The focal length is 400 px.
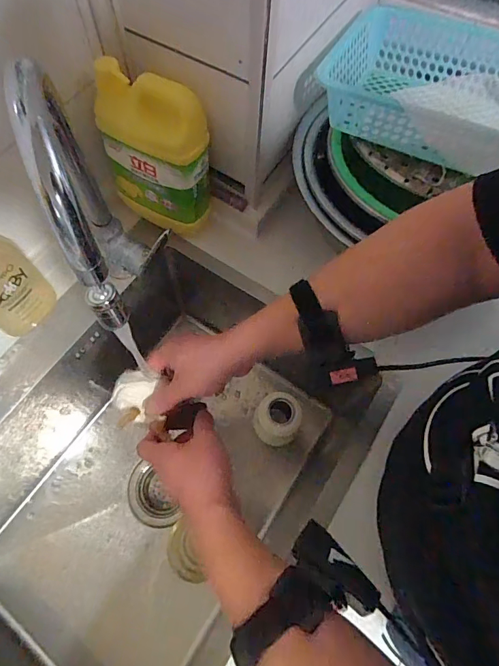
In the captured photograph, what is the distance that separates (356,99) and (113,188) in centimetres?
36.2

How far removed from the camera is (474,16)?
52.5 cm

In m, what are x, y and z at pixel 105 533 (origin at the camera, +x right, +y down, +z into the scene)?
(-0.222, 0.302, 0.626)

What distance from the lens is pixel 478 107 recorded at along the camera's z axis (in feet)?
1.748

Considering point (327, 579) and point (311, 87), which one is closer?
point (327, 579)

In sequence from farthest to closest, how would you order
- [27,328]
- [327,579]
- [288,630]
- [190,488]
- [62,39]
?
[27,328] → [62,39] → [190,488] → [327,579] → [288,630]

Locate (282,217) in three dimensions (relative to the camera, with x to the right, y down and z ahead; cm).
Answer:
(4.7, -17.4, 59.6)

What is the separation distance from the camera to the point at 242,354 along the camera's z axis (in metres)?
0.397

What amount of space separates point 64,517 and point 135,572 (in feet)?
0.450

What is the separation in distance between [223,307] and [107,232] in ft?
0.737

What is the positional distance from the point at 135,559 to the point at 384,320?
0.514 m

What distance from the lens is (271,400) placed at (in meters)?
0.595

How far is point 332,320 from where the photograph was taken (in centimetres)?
37.1

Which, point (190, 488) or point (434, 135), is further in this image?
point (434, 135)

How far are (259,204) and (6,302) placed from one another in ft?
1.208

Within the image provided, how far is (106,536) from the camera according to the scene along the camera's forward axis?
62.4 centimetres

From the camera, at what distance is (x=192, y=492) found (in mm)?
364

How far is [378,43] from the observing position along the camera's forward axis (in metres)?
0.533

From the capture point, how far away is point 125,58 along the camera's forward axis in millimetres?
463

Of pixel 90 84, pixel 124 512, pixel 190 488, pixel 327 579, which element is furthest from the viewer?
pixel 124 512

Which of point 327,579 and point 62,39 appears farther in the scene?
point 62,39

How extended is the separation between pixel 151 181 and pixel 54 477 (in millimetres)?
488

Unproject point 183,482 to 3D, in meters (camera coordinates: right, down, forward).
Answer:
(-0.062, 0.134, 0.375)
